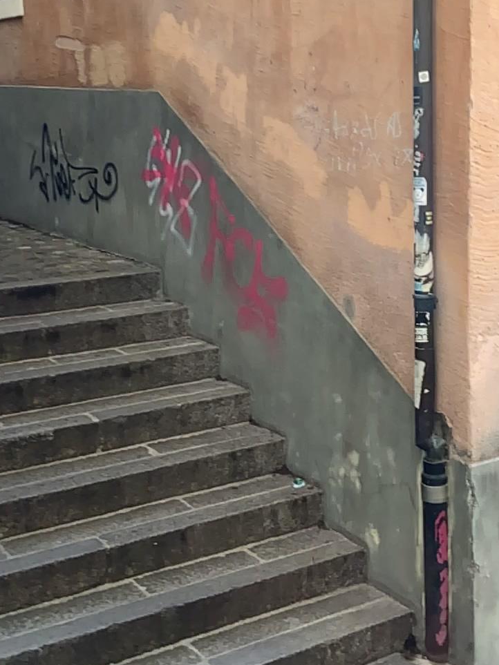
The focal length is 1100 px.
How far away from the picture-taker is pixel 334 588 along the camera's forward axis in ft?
15.4

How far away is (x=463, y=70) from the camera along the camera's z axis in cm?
397

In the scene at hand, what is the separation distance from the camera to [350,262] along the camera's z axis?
4.66m

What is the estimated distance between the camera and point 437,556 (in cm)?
433

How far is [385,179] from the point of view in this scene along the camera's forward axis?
441 centimetres

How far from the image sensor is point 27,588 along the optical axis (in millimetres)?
4323

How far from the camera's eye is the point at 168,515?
480 centimetres
